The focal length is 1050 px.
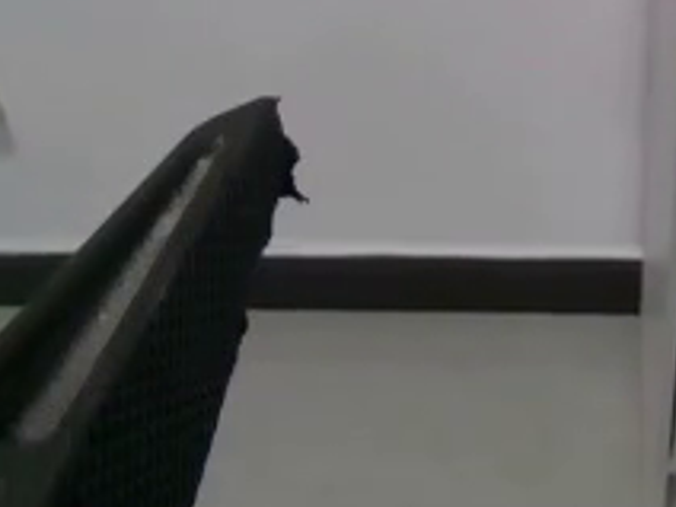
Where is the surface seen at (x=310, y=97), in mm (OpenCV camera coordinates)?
(-18, -117, 802)

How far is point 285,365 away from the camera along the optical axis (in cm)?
92.1

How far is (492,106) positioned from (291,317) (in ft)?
0.929

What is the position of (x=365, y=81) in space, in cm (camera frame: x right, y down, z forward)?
(2.1, -12.8, 78.3)

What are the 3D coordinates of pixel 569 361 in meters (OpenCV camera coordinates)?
(0.194, 0.093, 0.874)

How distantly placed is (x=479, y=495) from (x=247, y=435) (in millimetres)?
195

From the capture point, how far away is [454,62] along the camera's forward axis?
75.6 cm

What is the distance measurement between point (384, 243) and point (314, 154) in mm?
107

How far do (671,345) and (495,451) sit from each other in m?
0.300

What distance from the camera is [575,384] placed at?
861mm

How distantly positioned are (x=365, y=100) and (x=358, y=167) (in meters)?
0.066

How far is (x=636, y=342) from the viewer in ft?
2.874

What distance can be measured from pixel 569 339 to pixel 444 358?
10.7cm

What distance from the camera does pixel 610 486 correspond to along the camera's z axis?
801 millimetres

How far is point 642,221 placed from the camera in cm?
80.1

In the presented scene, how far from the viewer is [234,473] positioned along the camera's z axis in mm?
863

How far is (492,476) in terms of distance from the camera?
0.825 m

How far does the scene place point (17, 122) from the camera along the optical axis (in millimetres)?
869
